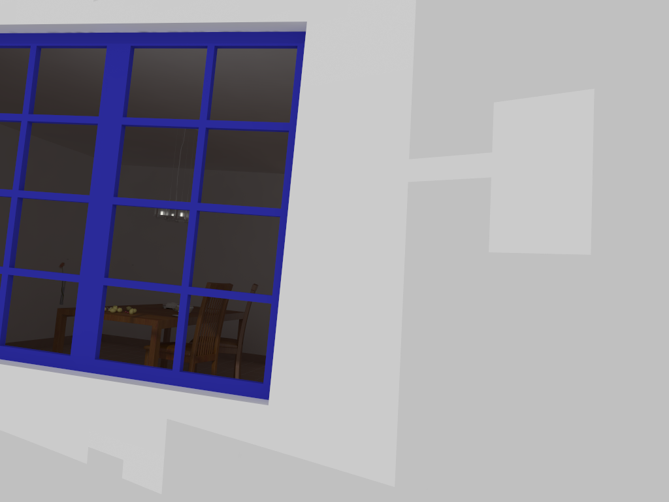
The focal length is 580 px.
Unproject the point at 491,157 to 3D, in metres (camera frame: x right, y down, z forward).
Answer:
(0.54, -0.32, 1.99)

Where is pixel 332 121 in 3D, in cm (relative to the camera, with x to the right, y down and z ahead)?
(-1, -47, 213)

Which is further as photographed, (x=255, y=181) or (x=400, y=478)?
(x=255, y=181)

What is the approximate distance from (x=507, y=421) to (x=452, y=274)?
20.3 inches

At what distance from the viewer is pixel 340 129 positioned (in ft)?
6.95

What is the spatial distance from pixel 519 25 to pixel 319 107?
2.46ft

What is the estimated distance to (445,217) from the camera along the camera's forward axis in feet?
6.59

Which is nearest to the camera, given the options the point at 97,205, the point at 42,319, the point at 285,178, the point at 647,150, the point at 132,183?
the point at 647,150

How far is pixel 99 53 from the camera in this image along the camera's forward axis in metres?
3.76

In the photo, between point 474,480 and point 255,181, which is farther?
point 255,181

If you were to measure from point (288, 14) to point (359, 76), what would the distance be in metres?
0.38

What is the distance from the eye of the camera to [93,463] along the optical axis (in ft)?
7.40

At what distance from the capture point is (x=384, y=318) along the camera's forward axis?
2034 millimetres

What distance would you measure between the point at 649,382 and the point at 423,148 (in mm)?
1054

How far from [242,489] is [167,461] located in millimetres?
311

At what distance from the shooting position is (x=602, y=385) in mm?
1860

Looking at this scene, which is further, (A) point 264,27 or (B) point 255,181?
(B) point 255,181

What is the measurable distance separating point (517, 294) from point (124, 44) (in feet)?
6.17

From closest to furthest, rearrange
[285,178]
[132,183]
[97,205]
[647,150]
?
1. [647,150]
2. [285,178]
3. [97,205]
4. [132,183]

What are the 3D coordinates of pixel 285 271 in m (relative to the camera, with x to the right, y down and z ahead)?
(-0.18, 0.08, 2.13)

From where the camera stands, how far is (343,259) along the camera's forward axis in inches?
81.9

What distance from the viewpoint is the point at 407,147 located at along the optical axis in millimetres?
2055

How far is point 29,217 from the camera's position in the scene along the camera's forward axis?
6784 mm
